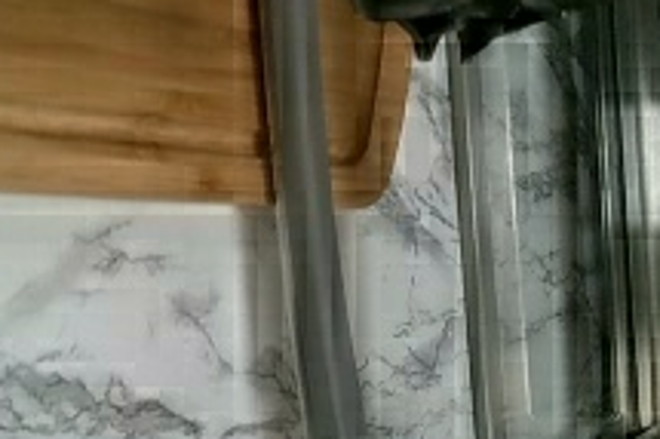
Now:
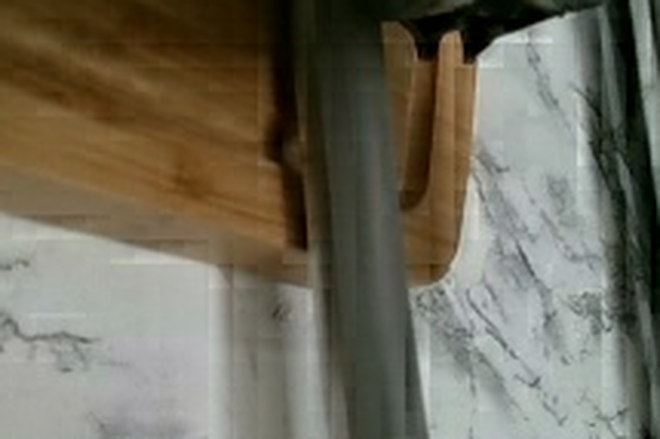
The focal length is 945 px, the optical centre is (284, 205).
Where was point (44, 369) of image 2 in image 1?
[142, 275]
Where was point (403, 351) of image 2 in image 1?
[326, 265]
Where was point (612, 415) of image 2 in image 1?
[545, 255]
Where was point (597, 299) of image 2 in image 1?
[540, 175]
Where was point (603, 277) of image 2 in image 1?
[546, 158]
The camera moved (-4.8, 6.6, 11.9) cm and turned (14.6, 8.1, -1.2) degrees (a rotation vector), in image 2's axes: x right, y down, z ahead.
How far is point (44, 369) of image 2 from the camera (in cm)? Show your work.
Match in image 1: (142, 275)
Lens distortion: small
With the camera's turn undone = (142, 275) rotated by (-14.6, -8.1, 1.2) degrees = (-15, 530)
Parallax in y = 530 - 369 = 161 px
Pixels from centre = 530 - 205 = 325 px
Depth = (focal length * move down - pixels from centre * move ahead) / parallax = (945 * 6.6 - 325 * 11.9) / 161 = (6237 - 3867.5) / 161 = 2369.5 / 161 = 14.7 cm
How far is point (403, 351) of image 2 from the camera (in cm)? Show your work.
Match in image 1: (326, 265)
Lens distortion: small
With the camera's turn undone = (326, 265) rotated by (-14.6, -8.1, 1.2) degrees = (186, 517)
Parallax in x = 186 - 403 = -217 px
Pixels from centre = 186 - 284 = -98 px
Depth = (focal length * move right - pixels from centre * move ahead) / parallax = (945 * (-4.8) - (-98) * 11.9) / (-217) = (-4536 - (-1166.2)) / (-217) = -3369.8 / (-217) = 15.5 cm
